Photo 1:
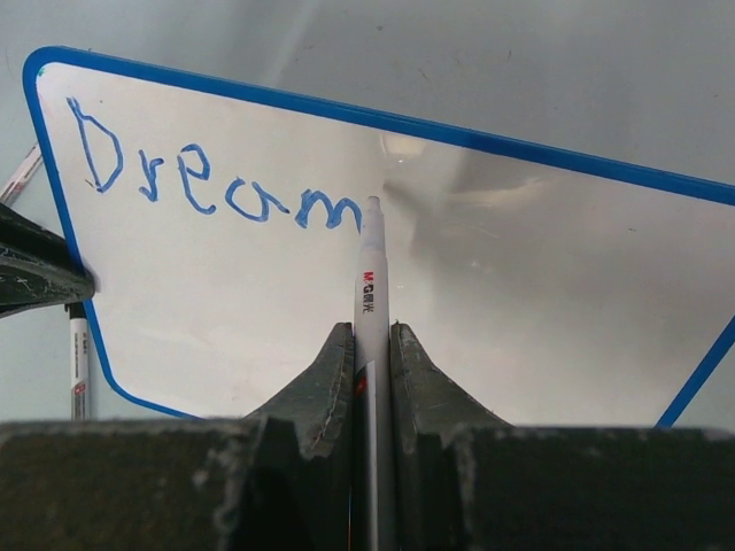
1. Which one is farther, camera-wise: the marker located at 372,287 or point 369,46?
Point 369,46
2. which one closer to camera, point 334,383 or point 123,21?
Point 334,383
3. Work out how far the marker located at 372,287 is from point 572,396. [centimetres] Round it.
13 cm
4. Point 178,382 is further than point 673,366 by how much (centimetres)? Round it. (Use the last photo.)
10 cm
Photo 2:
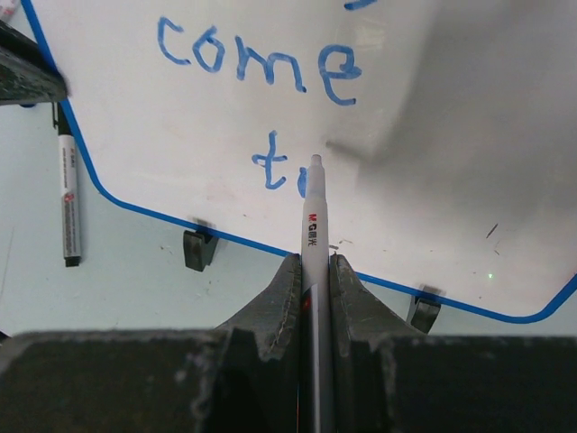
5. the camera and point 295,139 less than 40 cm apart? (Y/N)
Y
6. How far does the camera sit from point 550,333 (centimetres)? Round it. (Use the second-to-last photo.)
20 cm
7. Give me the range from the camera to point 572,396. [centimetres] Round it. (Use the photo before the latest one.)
22 cm
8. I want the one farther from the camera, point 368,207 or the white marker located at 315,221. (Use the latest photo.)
Point 368,207
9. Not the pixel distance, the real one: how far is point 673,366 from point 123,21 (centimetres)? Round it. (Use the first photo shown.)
48 cm
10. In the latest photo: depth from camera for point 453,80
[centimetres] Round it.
15 cm
